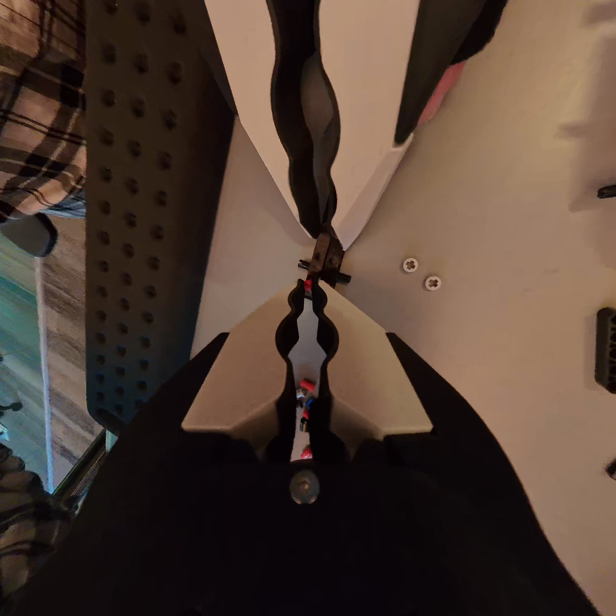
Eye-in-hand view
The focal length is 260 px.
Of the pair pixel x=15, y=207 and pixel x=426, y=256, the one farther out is pixel x=15, y=207.
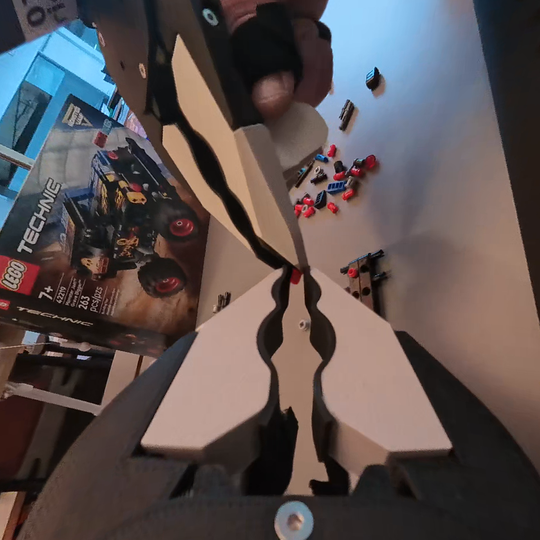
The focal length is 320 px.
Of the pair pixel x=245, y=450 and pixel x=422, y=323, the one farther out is pixel x=422, y=323.
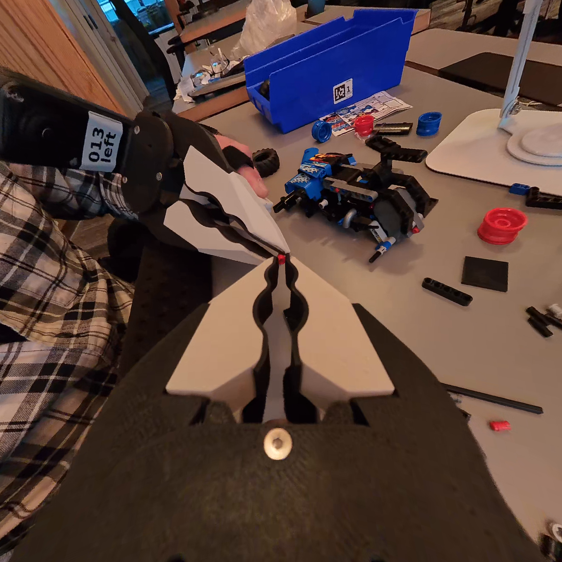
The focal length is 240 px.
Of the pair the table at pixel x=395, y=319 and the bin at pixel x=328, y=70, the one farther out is the bin.
